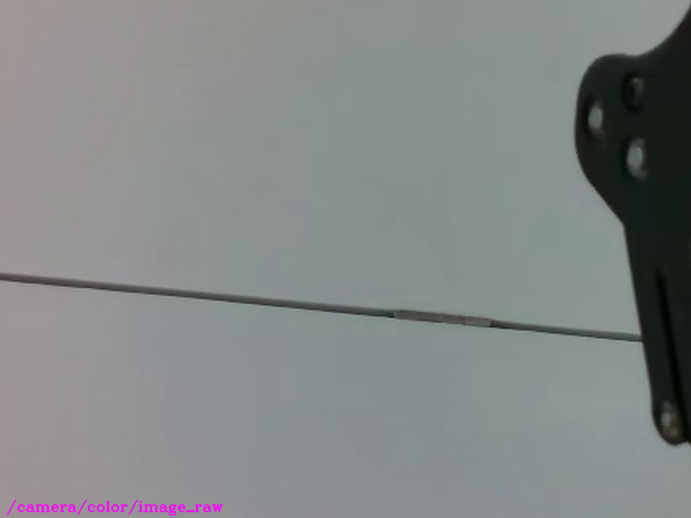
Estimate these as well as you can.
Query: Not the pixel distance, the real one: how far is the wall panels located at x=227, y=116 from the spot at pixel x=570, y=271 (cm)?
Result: 17.5cm
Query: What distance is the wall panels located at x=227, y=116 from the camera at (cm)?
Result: 45.1cm
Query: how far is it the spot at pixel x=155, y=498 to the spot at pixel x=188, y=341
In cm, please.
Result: 6.8cm
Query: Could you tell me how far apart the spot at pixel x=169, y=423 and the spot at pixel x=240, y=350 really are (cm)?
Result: 4.3cm
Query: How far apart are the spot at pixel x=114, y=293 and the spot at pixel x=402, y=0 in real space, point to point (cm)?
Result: 19.4cm
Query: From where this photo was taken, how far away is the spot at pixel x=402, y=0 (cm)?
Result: 46.5cm
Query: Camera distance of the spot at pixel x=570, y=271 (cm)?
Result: 43.8cm
